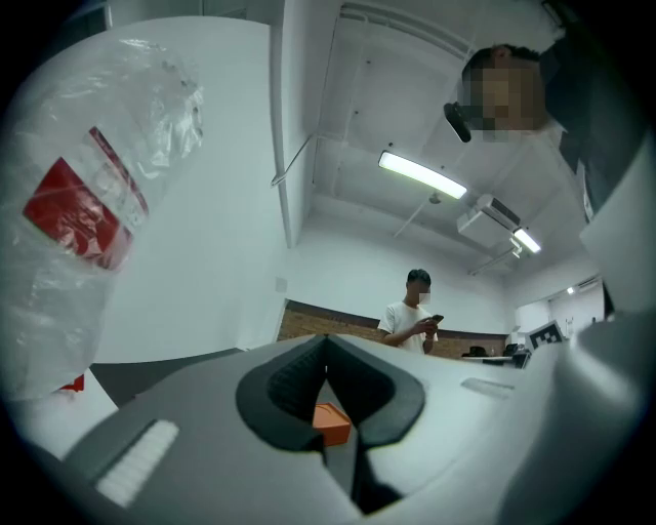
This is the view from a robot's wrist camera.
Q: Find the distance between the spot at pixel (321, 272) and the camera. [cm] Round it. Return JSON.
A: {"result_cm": 225}
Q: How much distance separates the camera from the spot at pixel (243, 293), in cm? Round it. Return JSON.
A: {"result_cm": 107}
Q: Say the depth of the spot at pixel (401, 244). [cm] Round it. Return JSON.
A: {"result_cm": 263}
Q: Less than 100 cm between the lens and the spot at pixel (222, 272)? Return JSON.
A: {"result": true}
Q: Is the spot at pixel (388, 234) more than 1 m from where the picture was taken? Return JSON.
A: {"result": true}
